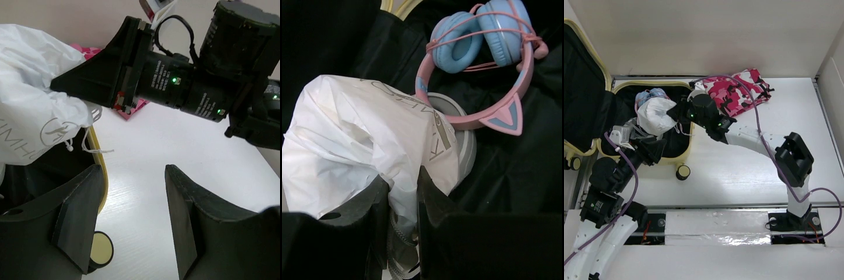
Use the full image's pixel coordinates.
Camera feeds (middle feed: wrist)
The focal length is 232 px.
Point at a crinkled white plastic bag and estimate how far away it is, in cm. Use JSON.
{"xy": [354, 134], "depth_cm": 13.7}
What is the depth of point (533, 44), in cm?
27.9
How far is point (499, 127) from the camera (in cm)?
26.7
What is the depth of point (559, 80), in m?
0.295
